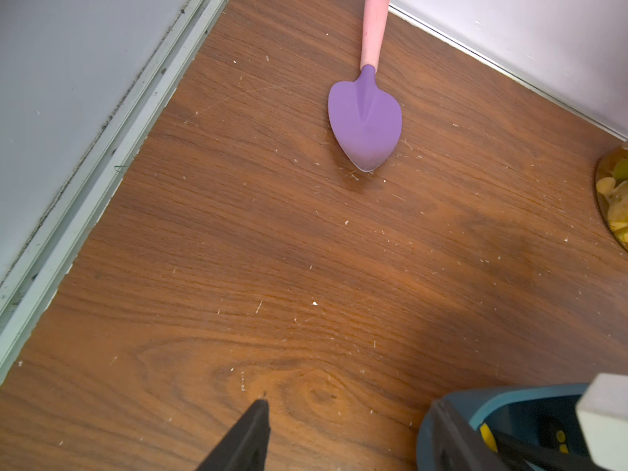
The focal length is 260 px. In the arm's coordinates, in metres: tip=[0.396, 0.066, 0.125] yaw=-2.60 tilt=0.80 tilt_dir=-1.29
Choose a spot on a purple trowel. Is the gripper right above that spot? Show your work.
Purple trowel: at (363, 110)
Going straight down, the gripper lands at: (309, 372)
Offset right in the image ≈ 0.042 m
Offset up in the image ≈ 0.219 m
Image right, in the arm's axes = (cos(yaw), sin(yaw)) = (cos(-2.60), sin(-2.60)) = (-0.857, -0.516)
Image up, in the arm's axes = (-sin(yaw), cos(yaw)) = (0.516, -0.857)
Move = offset right × image right + offset up × image up = 0.042 × (-0.857, -0.516) + 0.219 × (0.516, -0.857) = (0.077, -0.209) m
Target = tip + move = (0.396, 0.066) + (0.077, -0.209) = (0.473, -0.143) m
Length of the move = √(0.077² + (-0.209)²) = 0.223 m
Lined up (within 0.02 m)? 0.223 ≥ 0.02, so no
